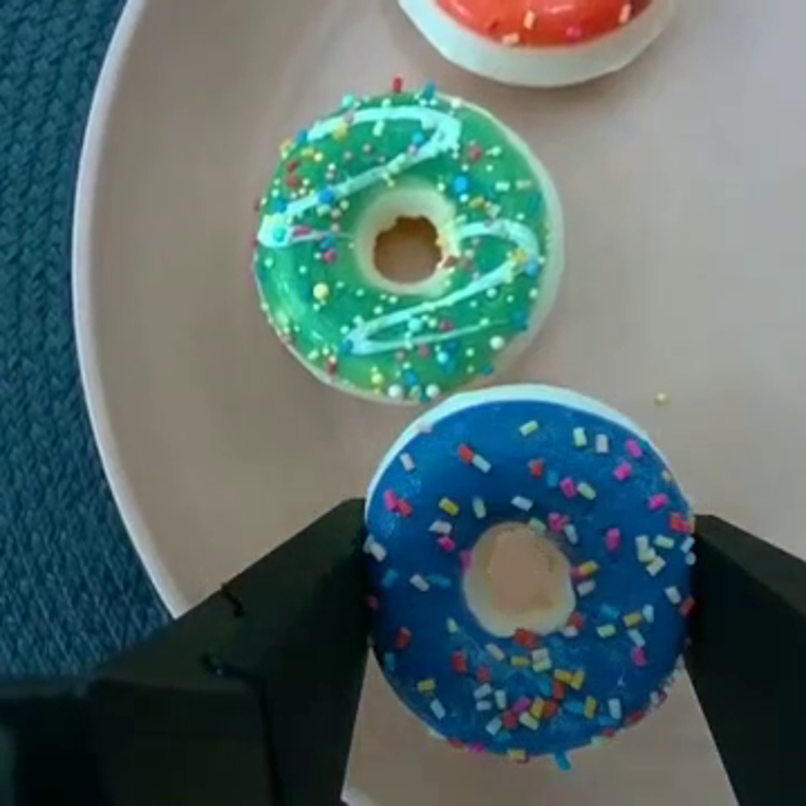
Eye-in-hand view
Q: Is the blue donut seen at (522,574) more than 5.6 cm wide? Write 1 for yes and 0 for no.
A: 0
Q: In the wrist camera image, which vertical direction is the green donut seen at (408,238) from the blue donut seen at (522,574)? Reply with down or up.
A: up
